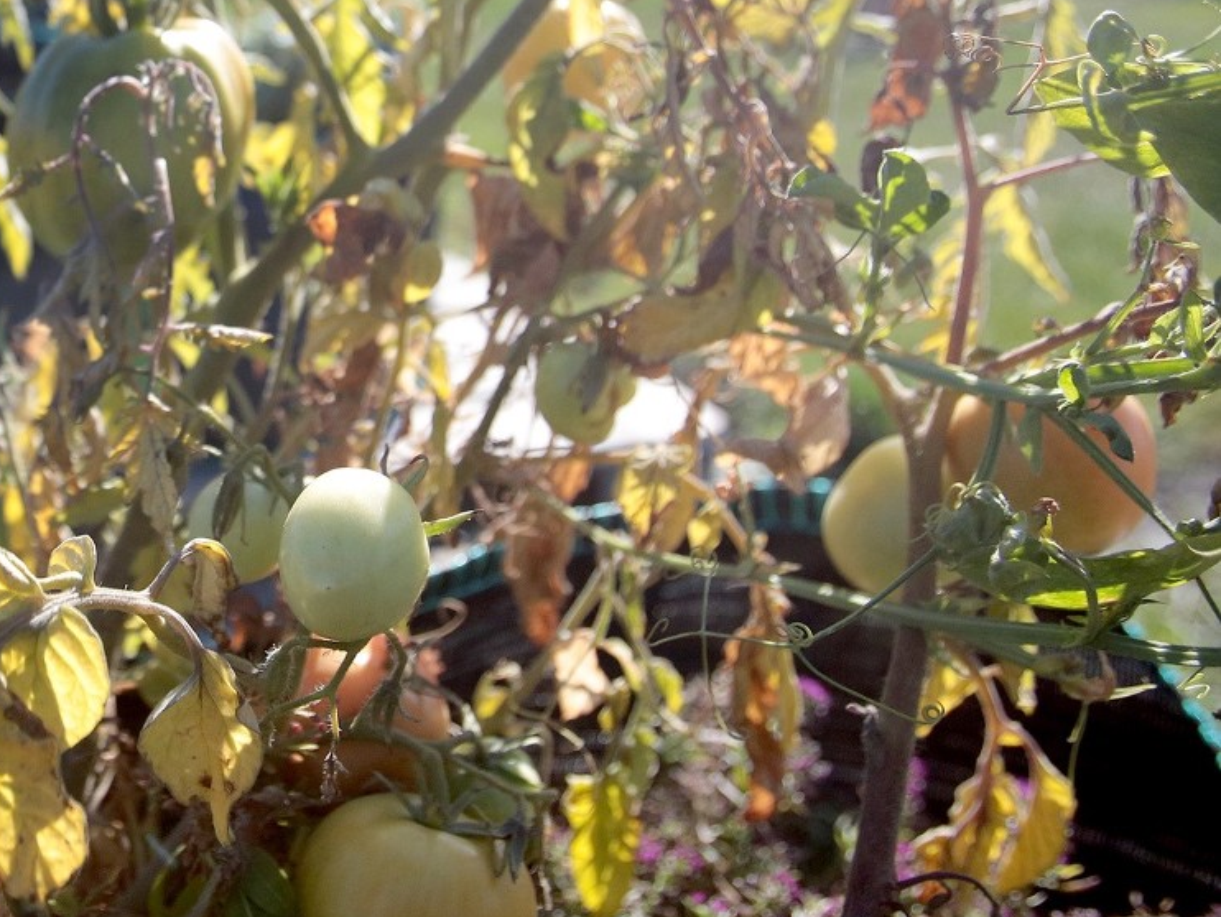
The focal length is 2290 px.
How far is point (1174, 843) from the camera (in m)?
0.763
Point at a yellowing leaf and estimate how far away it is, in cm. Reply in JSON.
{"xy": [4, 794], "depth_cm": 49.0}
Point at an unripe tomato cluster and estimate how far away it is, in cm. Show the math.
Position in the image: (1021, 484)
Edges: (821, 522), (1156, 460)
Size in the image = sqrt((1156 - 821)^2 + (522 - 460)^2) = 341 px
Actual size: about 9.8 cm
Depth = focal length * actual size / size in the image = 2290 * 9.8 / 341 = 65.8 cm
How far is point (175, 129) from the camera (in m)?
0.625
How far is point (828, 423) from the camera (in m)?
0.694
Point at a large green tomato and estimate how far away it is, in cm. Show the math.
Position in the image: (129, 139)
Edges: (25, 211), (246, 58)
Size in the image = sqrt((246 - 25)^2 + (211 - 58)^2) = 269 px
Actual size: about 7.7 cm
Depth = focal length * actual size / size in the image = 2290 * 7.7 / 269 = 65.6 cm
